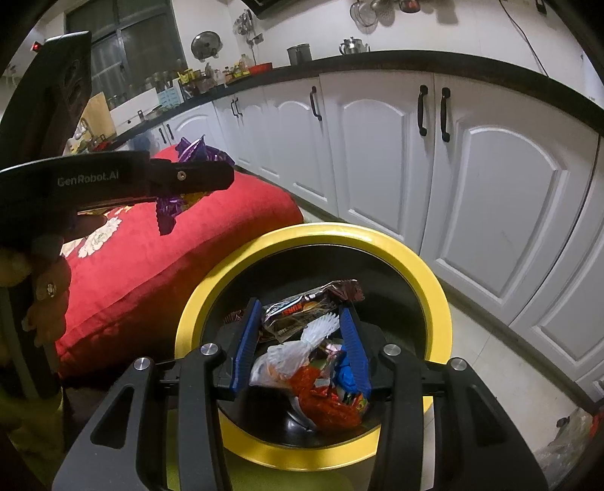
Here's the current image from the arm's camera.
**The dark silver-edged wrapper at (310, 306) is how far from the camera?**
By my estimate, the dark silver-edged wrapper at (310, 306) is 11.3 cm from the camera.

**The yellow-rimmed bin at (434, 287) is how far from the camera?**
By my estimate, the yellow-rimmed bin at (434, 287) is 19.4 cm from the camera.

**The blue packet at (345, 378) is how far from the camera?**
By my estimate, the blue packet at (345, 378) is 26.9 cm from the camera.

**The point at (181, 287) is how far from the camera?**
By my estimate, the point at (181, 287) is 24.1 cm from the camera.

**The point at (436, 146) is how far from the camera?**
By my estimate, the point at (436, 146) is 43.9 cm from the camera.

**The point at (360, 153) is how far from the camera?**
By my estimate, the point at (360, 153) is 66.9 cm from the camera.

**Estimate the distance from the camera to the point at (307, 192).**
The z-distance from the camera to the point at (307, 192) is 109.6 cm.

